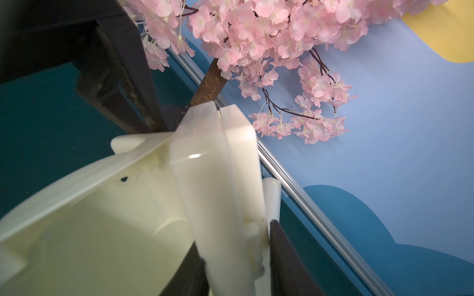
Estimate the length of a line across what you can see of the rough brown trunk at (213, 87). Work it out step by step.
Physical size ≈ 4.7 cm
Edges: (202, 81), (220, 91)
Size in the image = sqrt((220 - 202)^2 + (91 - 81)^2) = 21 px
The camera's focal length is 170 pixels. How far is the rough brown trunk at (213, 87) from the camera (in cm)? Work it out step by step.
Depth = focal length * physical size / size in the image = 170 * 4.7 / 21 = 38.0 cm
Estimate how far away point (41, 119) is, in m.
0.308
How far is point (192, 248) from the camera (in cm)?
7.3
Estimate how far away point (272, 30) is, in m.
0.247
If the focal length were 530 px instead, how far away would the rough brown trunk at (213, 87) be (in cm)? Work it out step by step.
Depth = focal length * physical size / size in the image = 530 * 4.7 / 21 = 118.6 cm
